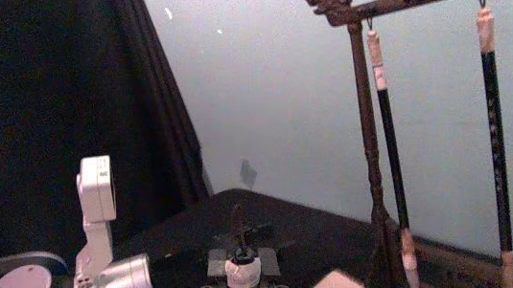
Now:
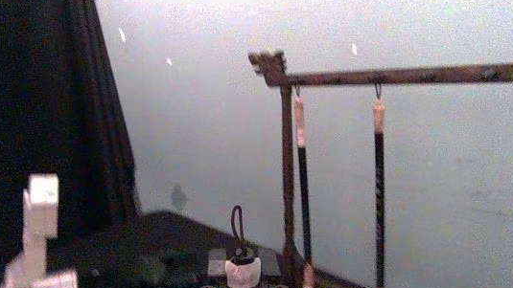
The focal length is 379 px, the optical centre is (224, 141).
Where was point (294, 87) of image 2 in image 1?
[365, 20]
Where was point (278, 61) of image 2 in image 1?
out of view
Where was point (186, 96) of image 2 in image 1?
[242, 64]
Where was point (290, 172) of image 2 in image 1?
[370, 124]
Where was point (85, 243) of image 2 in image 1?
[161, 228]
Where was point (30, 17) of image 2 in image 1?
[78, 11]
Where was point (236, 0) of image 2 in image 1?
out of view
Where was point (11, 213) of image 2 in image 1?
hidden
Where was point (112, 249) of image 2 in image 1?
[187, 231]
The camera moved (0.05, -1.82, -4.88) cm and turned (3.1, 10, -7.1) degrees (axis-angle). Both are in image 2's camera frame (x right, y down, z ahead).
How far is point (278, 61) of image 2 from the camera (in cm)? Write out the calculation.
In image 1: out of view, so can't triangulate
Estimated depth ~ 40.2 cm
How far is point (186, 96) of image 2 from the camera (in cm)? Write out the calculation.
In image 1: (242, 64)
Lens distortion: small
With the camera's turn undone = (242, 64) rotated by (-3.1, -10, 7.1) degrees = (184, 84)
Parallax in y = 84 - 96 = -12 px
Pixels from centre = 84 - 141 = -57 px
Depth = (focal length * move down - pixels from centre * move ahead) / parallax = (379 * (-1.82) - (-57) * (-4.88)) / (-12) = (-689.78 - 278.16) / (-12) = -967.94 / (-12) = 80.7 cm
